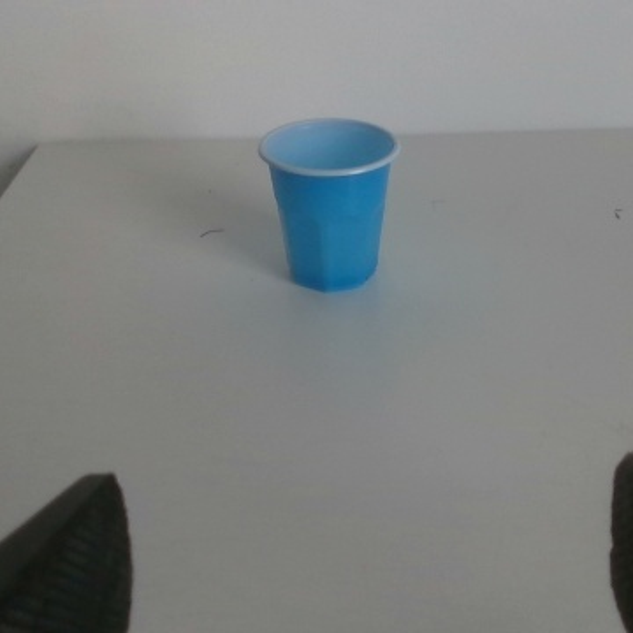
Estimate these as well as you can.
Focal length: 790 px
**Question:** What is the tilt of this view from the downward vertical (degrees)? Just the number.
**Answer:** 56

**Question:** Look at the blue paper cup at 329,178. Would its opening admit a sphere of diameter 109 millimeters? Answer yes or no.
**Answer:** No

